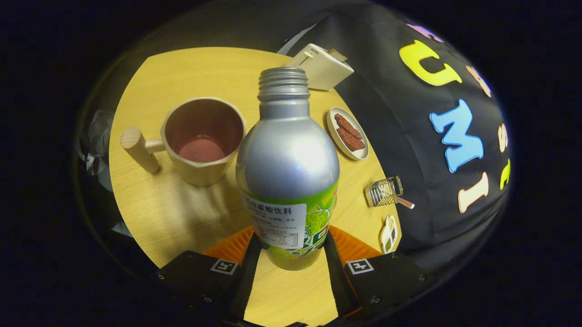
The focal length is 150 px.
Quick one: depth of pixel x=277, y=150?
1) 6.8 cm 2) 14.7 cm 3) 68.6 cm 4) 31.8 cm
1
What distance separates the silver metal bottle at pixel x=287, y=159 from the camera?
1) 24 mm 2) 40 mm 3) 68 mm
3
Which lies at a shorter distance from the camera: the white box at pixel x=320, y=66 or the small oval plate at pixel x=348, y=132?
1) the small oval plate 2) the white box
2
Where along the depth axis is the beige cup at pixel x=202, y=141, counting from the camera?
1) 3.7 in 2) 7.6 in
2
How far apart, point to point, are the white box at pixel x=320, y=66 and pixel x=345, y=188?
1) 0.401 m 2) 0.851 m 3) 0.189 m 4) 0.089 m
1
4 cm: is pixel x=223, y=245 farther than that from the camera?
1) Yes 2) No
1
